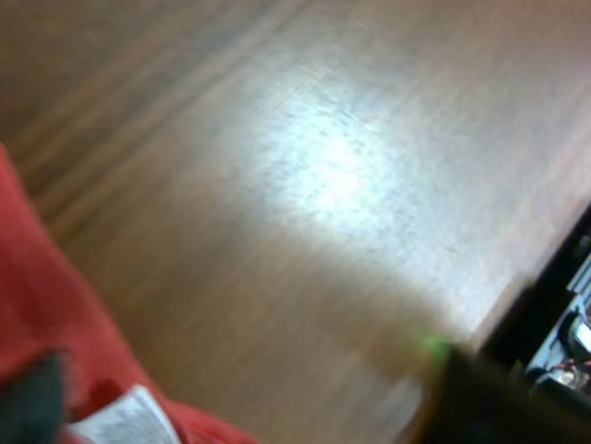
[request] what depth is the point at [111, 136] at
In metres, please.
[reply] 0.141
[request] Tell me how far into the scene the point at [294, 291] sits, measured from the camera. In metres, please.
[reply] 0.213
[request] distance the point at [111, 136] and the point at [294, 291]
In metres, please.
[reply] 0.115
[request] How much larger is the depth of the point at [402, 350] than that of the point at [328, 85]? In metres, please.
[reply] 0.095
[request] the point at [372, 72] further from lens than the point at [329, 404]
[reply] Nope
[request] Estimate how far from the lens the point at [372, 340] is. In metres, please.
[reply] 0.264
